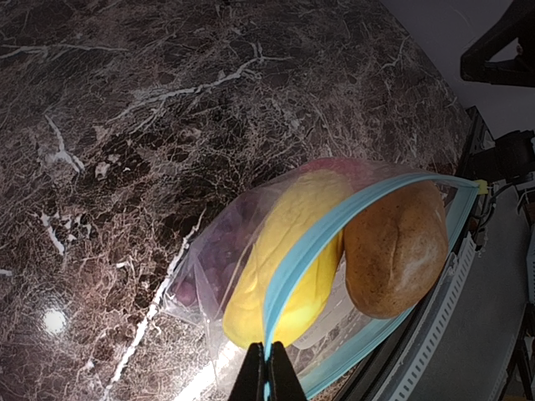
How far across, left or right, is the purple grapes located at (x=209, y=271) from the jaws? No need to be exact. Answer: left by 5 cm
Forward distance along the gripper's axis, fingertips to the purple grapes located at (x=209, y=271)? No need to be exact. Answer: 13 cm
